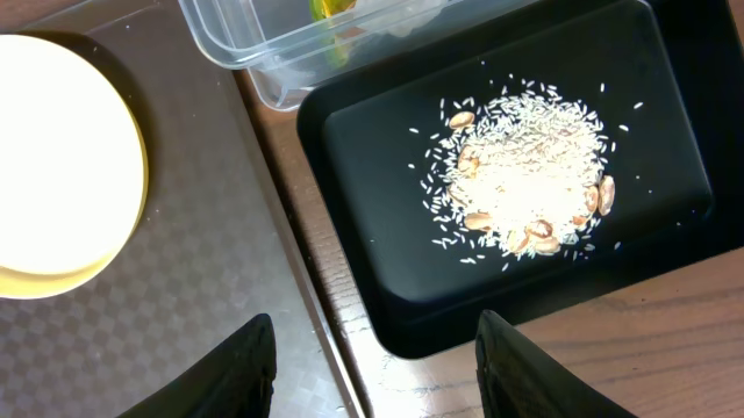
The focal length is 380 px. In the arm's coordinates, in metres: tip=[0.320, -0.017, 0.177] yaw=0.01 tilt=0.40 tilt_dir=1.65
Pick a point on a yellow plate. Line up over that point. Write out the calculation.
Yellow plate: pixel (73, 161)
Where the gripper would land: (377, 247)
Offset right in the picture ≈ -0.228 m
Offset up in the picture ≈ 0.062 m
Picture right, in the arm's axes = (cos(yaw), sin(yaw)) = (cos(0.01), sin(0.01)) = (1.000, 0.010)
Picture up, in the arm's axes = (-sin(yaw), cos(yaw)) = (-0.010, 1.000)
Move = offset right × picture right + offset up × picture up = -0.228 × (1.000, 0.010) + 0.062 × (-0.010, 1.000) = (-0.229, 0.060) m
New position = tip + move = (0.320, -0.017) + (-0.229, 0.060) = (0.091, 0.043) m
Distance to move = √((-0.229)² + 0.060²) = 0.237 m
Lined up before the move (within 0.02 m)? 0.237 ≥ 0.02, so no
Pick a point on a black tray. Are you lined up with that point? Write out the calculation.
Black tray: pixel (582, 44)
Where the gripper would land: (377, 247)
Offset right in the picture ≈ 0.145 m
Offset up in the picture ≈ 0.147 m
Picture right, in the arm's axes = (cos(yaw), sin(yaw)) = (cos(0.01), sin(0.01)) = (1.000, 0.010)
Picture up, in the arm's axes = (-sin(yaw), cos(yaw)) = (-0.010, 1.000)
Move = offset right × picture right + offset up × picture up = 0.145 × (1.000, 0.010) + 0.147 × (-0.010, 1.000) = (0.144, 0.148) m
New position = tip + move = (0.320, -0.017) + (0.144, 0.148) = (0.464, 0.131) m
Distance to move = √(0.144² + 0.148²) = 0.206 m
Lined up (within 0.02 m)? 0.206 ≥ 0.02, so no
